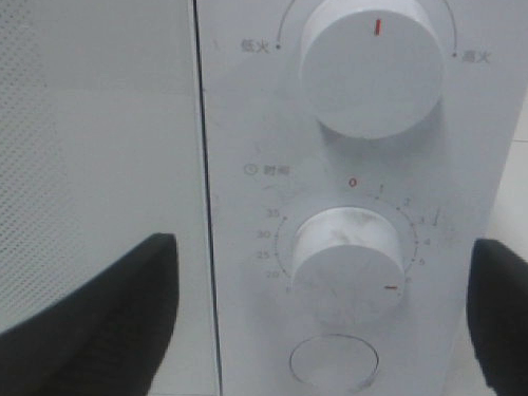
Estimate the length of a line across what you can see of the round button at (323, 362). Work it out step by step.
True size ≈ 3.5 cm
Endpoints: (289, 361), (377, 364)
Size in the image = √((377 − 289)² + (364 − 361)²) = 88 px
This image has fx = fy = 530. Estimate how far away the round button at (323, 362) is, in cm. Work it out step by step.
Depth = focal length × true size / size in the image = 530 × 3.5 / 88 = 21.1 cm
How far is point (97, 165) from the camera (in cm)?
16.5
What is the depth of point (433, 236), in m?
0.18
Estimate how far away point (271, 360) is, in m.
0.21
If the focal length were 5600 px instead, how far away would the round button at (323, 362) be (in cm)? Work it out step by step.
Depth = focal length × true size / size in the image = 5600 × 3.5 / 88 = 222.7 cm
